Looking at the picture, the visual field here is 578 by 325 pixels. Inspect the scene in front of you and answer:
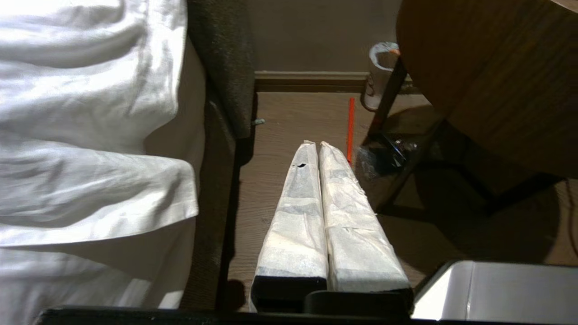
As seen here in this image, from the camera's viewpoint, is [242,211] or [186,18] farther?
[242,211]

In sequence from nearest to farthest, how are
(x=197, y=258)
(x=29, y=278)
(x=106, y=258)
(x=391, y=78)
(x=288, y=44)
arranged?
(x=29, y=278), (x=106, y=258), (x=197, y=258), (x=391, y=78), (x=288, y=44)

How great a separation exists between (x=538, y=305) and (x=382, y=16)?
2.136 feet

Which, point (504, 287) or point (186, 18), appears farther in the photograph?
point (504, 287)

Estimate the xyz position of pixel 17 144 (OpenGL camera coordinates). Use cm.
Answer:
(-16.0, 1.4, -17.0)

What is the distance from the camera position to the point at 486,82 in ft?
0.90

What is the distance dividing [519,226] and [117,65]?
916mm

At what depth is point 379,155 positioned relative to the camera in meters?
0.84

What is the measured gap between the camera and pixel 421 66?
34.6 cm

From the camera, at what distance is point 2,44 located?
0.18 m

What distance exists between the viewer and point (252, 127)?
90.0cm

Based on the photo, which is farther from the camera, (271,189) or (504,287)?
(271,189)

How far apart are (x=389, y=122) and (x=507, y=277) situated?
55.6 centimetres

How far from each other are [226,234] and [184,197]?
0.52 meters

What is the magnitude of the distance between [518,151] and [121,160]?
0.38 meters

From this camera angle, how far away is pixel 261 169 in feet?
2.74

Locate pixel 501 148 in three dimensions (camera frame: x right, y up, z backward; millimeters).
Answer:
(234, 21, -315)

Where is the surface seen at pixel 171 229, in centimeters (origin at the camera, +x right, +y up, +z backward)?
(-13.8, -7.3, -34.1)

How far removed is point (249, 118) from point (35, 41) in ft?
1.79

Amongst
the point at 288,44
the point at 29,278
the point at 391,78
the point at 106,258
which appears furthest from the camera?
the point at 288,44

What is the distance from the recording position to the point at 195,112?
0.45m

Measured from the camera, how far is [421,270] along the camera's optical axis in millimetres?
703

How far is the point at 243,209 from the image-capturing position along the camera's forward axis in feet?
2.56
